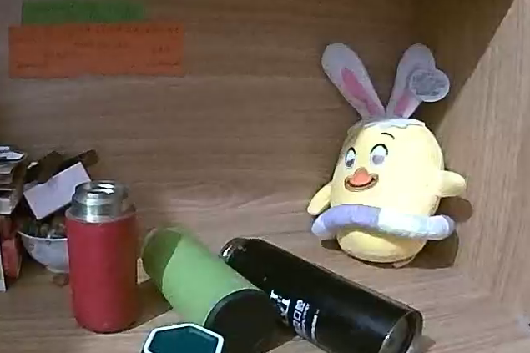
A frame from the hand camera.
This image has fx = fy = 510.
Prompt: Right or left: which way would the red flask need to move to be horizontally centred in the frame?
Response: right

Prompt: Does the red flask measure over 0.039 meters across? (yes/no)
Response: yes

